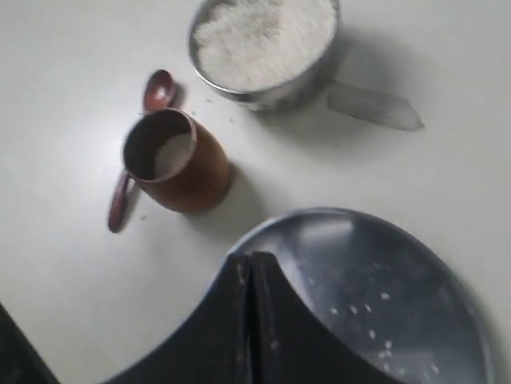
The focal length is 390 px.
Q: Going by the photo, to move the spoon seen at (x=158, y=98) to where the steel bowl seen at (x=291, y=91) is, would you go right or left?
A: Right
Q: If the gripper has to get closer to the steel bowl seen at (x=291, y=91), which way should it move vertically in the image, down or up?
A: Up
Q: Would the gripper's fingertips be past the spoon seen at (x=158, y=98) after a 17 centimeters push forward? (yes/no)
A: No
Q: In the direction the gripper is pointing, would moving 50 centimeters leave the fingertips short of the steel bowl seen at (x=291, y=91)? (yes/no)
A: No
